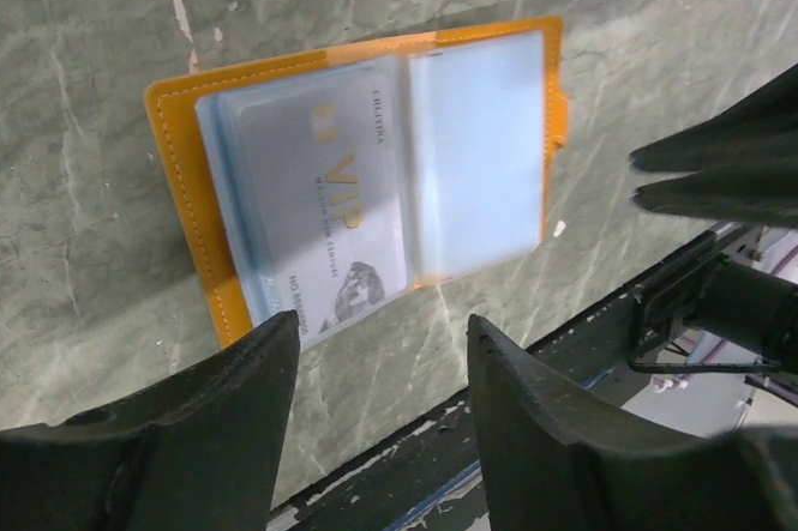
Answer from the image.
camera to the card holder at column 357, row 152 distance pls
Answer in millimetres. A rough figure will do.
175 mm
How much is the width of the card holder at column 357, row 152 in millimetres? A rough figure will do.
96 mm
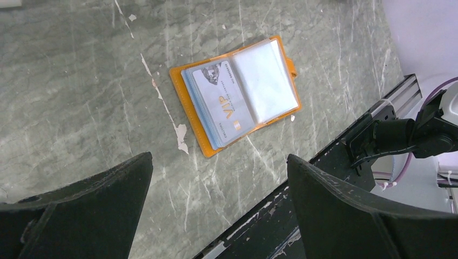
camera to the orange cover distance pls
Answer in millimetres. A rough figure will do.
260 mm
